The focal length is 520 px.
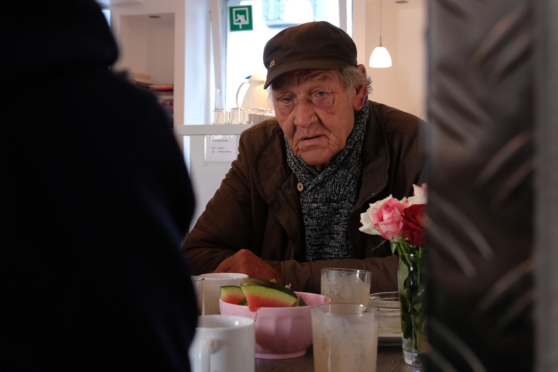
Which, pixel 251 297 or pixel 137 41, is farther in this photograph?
pixel 137 41

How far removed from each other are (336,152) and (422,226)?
3.61 feet

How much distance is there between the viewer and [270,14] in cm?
493

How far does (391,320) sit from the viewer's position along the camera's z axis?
3.29 ft

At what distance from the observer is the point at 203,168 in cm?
309

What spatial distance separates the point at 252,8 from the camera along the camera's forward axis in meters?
4.95

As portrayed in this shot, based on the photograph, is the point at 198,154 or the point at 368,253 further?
the point at 198,154

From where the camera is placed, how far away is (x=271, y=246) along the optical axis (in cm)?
182

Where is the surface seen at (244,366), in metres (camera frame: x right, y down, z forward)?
(-0.04, 0.23, 0.67)

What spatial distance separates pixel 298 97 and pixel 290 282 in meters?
0.75

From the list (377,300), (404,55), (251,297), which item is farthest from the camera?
(404,55)

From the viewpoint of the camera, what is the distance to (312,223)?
1.79 meters

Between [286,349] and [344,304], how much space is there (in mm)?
172

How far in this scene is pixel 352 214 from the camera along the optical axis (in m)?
1.71

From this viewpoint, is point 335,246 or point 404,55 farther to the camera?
point 404,55

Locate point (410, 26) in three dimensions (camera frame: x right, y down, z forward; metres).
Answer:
(1.14, -1.38, 4.55)

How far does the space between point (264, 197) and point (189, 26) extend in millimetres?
3419

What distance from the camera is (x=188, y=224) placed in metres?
0.50

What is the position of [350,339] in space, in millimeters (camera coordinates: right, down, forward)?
(96, 205, 701)

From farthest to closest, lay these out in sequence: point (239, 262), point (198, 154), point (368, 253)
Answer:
1. point (198, 154)
2. point (368, 253)
3. point (239, 262)

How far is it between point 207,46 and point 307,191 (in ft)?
12.0

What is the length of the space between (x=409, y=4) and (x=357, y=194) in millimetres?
3188

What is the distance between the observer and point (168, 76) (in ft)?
17.3
